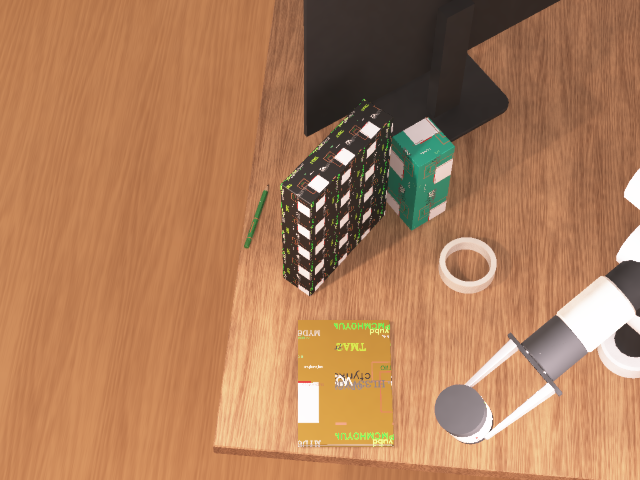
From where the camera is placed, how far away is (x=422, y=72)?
2.39 meters

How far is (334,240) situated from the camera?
2.25 meters

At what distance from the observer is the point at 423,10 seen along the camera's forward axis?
2246 mm

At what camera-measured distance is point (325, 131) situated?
2479mm

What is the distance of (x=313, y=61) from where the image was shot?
2.17m

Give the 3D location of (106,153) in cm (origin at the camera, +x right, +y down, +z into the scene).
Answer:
(-52.2, -21.1, 343.6)

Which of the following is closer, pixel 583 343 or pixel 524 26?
pixel 583 343

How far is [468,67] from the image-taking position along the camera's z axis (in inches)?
100.13

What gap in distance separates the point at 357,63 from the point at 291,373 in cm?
50.6

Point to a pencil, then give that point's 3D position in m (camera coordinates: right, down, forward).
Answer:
(256,218), at (-0.107, -0.036, 2.374)

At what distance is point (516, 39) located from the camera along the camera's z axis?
2.59 m

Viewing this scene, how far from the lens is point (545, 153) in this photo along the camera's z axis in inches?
96.79

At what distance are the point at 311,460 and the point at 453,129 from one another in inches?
25.89

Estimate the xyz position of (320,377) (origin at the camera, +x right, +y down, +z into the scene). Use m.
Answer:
(0.001, 0.217, 2.219)

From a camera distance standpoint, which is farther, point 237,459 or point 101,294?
point 101,294

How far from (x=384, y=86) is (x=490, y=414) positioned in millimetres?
763

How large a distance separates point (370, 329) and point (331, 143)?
0.33m

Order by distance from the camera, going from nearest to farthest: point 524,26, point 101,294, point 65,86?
point 524,26 < point 101,294 < point 65,86
